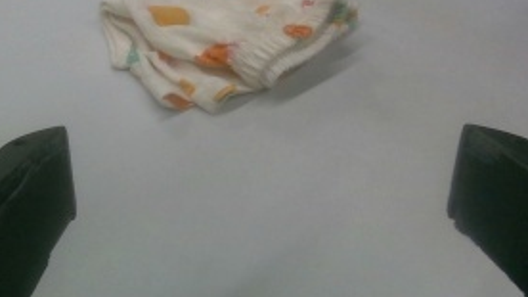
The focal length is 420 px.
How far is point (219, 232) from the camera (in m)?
0.173
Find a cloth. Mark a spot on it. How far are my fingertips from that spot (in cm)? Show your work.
Where the fingertips would meet: at (254, 144), depth ≈ 11.4 cm
Cloth: at (207, 35), depth ≈ 24.9 cm
Ahead = object depth - fingertip depth = 24.9 - 11.4 = 13.5 cm
Right of the fingertips ≈ -1.6 cm
Down from the fingertips ≈ -5.6 cm
Distance = √(ahead² + right² + down²) = √(13.5² + (-1.6)² + (-5.6)²) = 14.7 cm
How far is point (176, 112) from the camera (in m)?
0.231
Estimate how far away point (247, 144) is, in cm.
21.3
